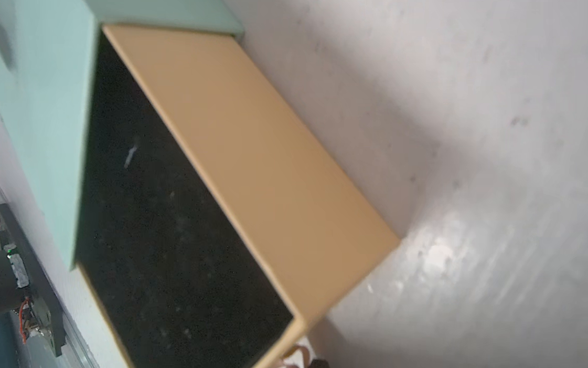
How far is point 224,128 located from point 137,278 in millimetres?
58

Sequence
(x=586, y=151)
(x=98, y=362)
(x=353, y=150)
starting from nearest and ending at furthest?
(x=586, y=151) < (x=353, y=150) < (x=98, y=362)

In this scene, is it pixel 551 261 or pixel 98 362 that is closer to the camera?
pixel 551 261

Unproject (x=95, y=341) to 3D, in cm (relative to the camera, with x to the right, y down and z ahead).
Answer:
(-13.8, 10.1, 23.6)

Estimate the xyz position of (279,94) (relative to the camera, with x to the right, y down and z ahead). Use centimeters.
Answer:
(-0.3, -1.8, 7.6)

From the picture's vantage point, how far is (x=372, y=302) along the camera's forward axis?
0.08m

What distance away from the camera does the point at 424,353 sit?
0.234 feet

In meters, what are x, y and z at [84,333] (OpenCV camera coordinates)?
(-0.155, 0.103, 0.252)

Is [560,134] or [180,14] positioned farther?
[180,14]

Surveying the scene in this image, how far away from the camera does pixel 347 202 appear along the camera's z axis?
0.07m

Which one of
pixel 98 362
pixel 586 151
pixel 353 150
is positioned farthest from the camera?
pixel 98 362

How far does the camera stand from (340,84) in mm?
67

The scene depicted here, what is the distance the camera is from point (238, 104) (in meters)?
0.07

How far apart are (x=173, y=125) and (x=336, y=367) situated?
0.07 metres

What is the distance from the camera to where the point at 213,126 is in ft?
0.21

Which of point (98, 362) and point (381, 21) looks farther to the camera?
point (98, 362)

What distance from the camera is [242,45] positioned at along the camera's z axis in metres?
0.08

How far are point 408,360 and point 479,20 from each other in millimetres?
59

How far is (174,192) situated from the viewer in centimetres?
7.3

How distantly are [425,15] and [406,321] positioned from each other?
52 millimetres

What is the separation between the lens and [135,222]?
89 mm

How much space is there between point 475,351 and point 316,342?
0.123 ft
